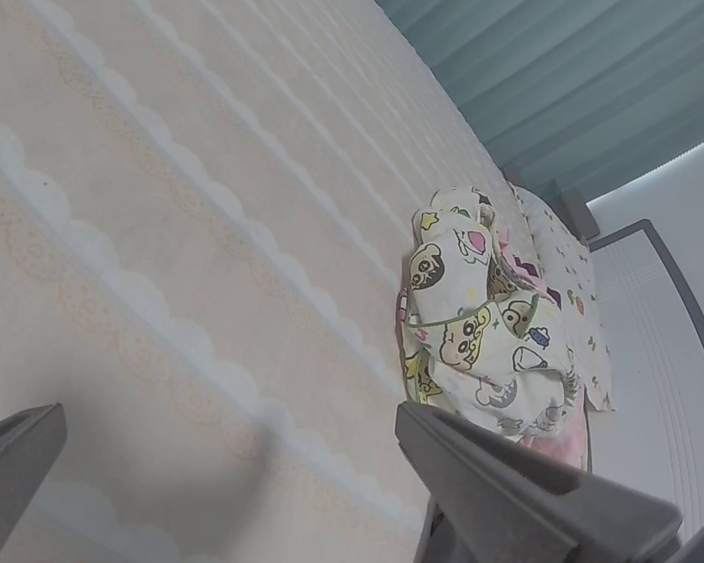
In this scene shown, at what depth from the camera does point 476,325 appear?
26.1 centimetres

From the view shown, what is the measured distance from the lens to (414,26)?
127.9 centimetres

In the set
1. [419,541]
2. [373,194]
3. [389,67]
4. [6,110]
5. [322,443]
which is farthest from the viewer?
[389,67]

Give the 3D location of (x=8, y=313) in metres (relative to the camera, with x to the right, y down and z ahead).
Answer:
(-0.106, 0.014, 0.081)

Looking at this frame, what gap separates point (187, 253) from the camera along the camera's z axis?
150 millimetres

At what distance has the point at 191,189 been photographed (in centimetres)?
16.3

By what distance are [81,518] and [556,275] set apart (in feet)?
3.529

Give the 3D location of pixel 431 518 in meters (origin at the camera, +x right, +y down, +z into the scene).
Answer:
(0.067, 0.172, 0.255)

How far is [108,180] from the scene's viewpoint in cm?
12.5

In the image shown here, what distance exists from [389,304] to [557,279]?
0.829 m

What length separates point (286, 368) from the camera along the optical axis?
0.591 ft

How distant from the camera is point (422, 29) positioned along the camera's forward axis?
4.214 feet

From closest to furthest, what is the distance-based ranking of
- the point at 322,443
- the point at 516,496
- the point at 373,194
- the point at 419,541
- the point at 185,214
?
the point at 516,496 < the point at 185,214 < the point at 322,443 < the point at 419,541 < the point at 373,194

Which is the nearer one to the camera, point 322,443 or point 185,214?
point 185,214

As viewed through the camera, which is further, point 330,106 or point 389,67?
point 389,67

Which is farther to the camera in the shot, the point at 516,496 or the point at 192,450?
the point at 192,450

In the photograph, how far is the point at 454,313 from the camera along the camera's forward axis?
0.889 feet

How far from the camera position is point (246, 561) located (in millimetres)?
129

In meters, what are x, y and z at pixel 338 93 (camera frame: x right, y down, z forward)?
(-0.005, -0.202, 0.367)

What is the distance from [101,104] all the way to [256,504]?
199 mm

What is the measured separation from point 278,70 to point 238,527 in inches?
12.72

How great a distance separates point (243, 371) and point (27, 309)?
0.312 ft
